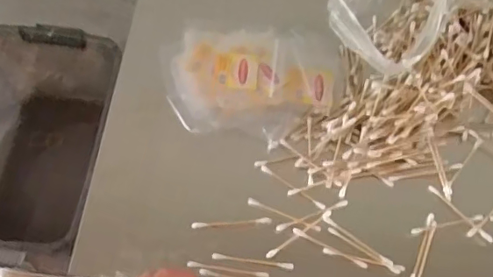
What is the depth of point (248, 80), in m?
0.512
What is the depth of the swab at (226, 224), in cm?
47.7
